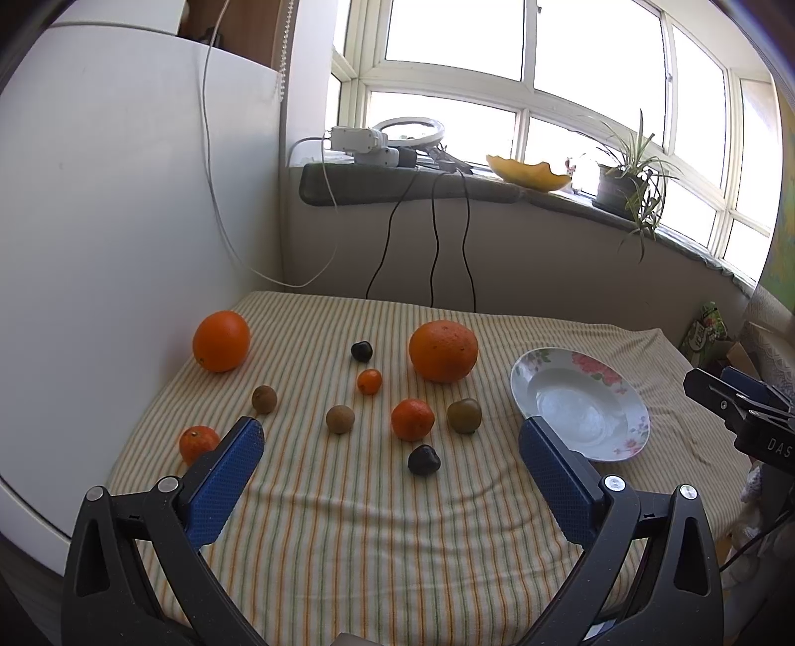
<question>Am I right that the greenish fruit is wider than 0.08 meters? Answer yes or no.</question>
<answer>No</answer>
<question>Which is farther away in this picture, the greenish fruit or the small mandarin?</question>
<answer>greenish fruit</answer>
